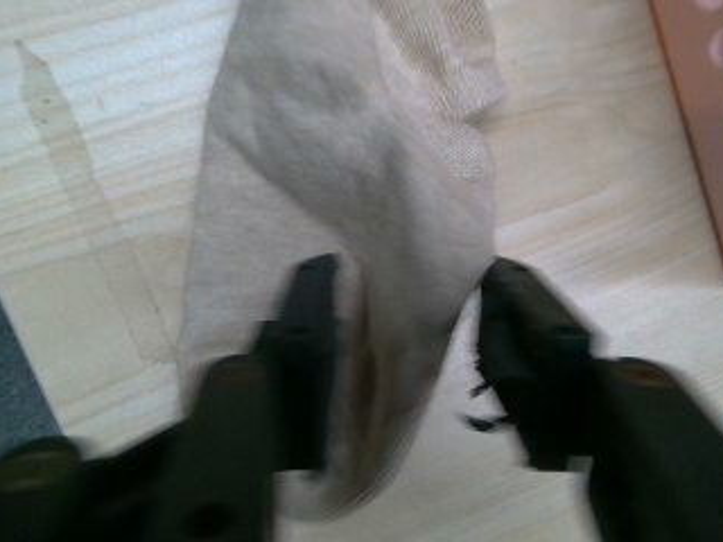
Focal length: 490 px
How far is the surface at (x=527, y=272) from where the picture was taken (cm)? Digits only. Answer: 9.7
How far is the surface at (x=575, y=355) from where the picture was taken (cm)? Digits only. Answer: 7.5
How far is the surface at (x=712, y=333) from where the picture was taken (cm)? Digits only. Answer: 16.0
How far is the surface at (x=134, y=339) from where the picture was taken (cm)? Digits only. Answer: 13.7
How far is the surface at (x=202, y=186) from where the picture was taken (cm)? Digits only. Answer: 12.5
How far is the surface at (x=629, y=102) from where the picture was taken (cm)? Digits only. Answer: 14.9
